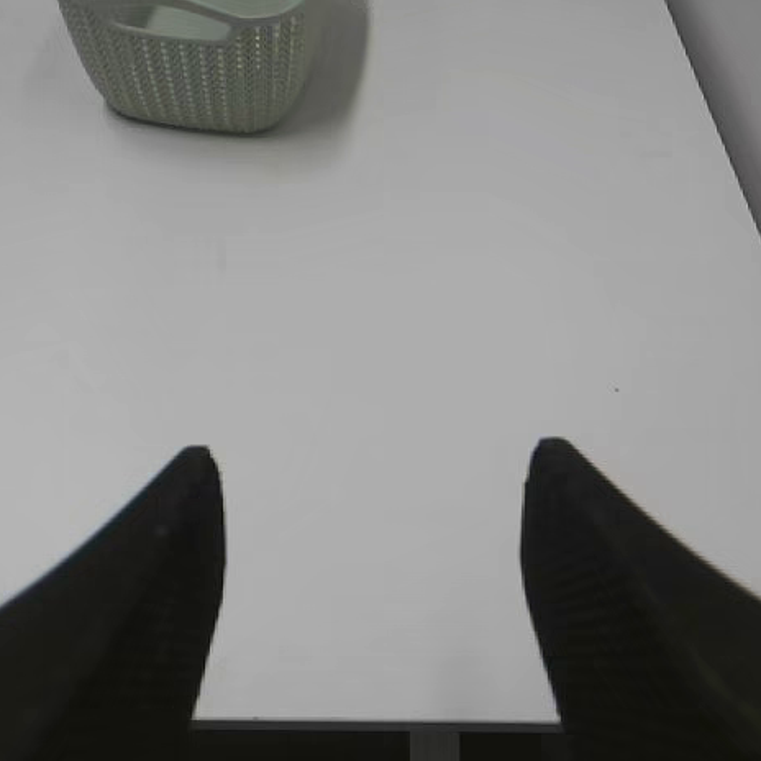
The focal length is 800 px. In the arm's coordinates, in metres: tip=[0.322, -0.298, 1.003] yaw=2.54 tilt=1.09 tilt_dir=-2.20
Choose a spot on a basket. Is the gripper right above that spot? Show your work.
Basket: at (195, 51)
Where the gripper would land: below the image
Error right in the image ≈ -0.088 m
Error up in the image ≈ 0.345 m
Image right, in the arm's axes = (cos(yaw), sin(yaw)) = (cos(2.54), sin(2.54)) = (-0.824, 0.566)
Image up, in the arm's axes = (-sin(yaw), cos(yaw)) = (-0.566, -0.824)
Move = error right × image right + error up × image up = -0.088 × (-0.824, 0.566) + 0.345 × (-0.566, -0.824) = (-0.123, -0.334) m
New position = tip + move = (0.322, -0.298) + (-0.123, -0.334) = (0.199, -0.632) m
Distance to move = √((-0.123)² + (-0.334)²) = 0.356 m
Lined up (within 0.02 m)? 0.356 ≥ 0.02, so no
